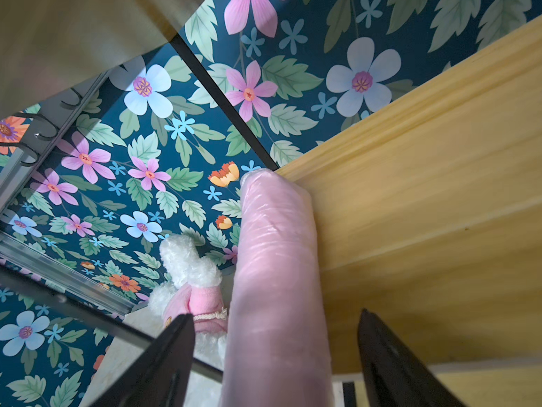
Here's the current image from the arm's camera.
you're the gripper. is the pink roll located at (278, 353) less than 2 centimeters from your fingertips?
yes
